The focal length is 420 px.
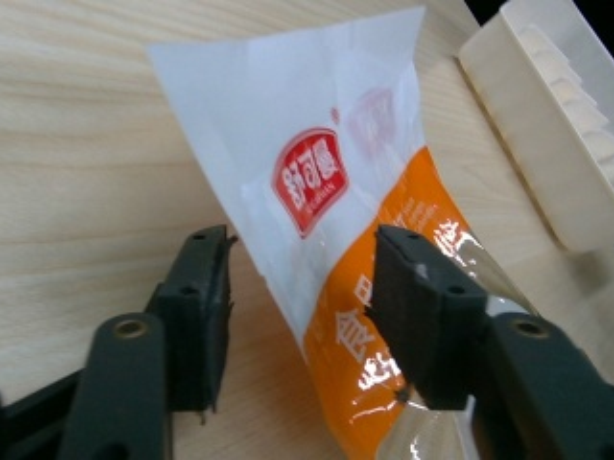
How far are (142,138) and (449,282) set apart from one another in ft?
0.305

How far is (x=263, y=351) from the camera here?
0.119 metres

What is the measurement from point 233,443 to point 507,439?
62 millimetres

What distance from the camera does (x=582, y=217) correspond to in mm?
345

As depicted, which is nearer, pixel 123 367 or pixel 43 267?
pixel 123 367

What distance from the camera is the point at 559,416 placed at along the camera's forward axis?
5.2 cm

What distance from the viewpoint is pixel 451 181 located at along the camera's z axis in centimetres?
26.8

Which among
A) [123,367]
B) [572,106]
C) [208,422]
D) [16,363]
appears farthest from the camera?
[572,106]

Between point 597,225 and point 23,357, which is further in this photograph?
point 597,225

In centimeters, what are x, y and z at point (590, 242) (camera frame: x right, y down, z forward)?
(22.6, 1.0, 35.5)

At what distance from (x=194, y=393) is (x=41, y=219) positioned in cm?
5.6

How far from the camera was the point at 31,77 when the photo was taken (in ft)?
0.341

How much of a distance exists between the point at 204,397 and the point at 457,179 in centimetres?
24.3

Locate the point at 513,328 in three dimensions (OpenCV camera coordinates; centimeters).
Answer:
(3.3, 1.6, 7.0)

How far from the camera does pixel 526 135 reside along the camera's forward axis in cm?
36.5

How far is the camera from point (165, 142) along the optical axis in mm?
126

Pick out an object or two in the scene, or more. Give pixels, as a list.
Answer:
- packet (323,202)

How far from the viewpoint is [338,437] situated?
115mm
